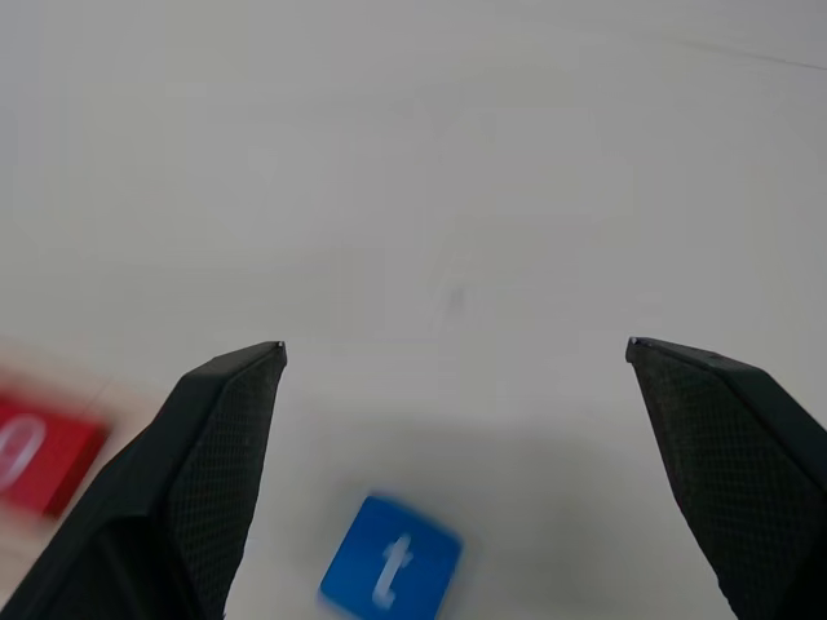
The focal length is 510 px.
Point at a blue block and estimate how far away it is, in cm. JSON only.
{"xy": [394, 562], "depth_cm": 14.0}
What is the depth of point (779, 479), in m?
0.063
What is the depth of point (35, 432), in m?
0.164
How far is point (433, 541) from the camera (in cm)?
14.2
